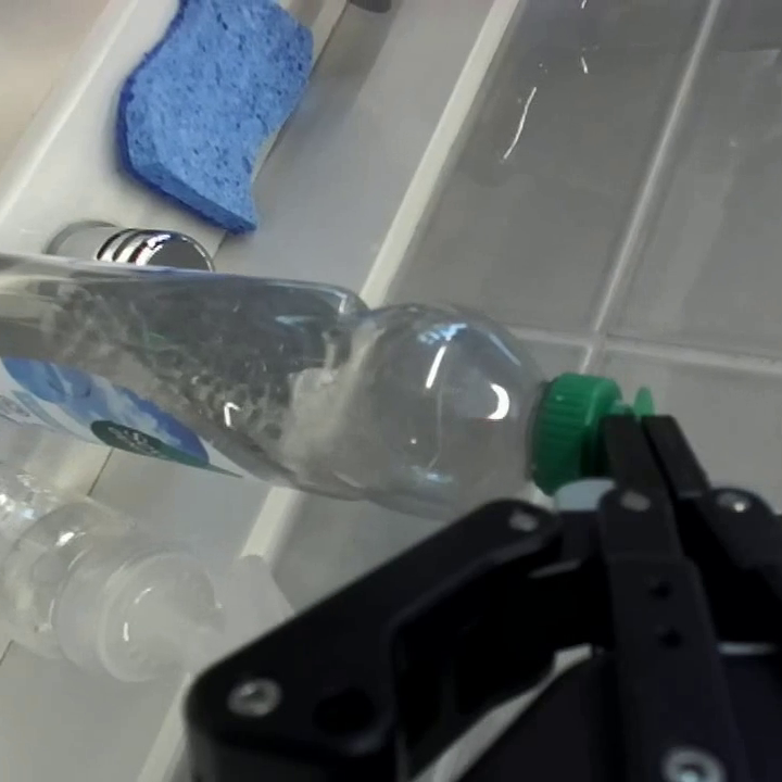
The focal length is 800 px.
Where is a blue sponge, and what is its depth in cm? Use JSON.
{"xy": [217, 83], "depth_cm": 35.3}
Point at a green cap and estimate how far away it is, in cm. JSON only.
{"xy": [584, 398], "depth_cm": 17.4}
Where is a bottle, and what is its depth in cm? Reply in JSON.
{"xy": [34, 557], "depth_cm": 24.5}
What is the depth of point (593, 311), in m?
0.290
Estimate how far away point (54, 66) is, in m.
0.367
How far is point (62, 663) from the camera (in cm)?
31.3
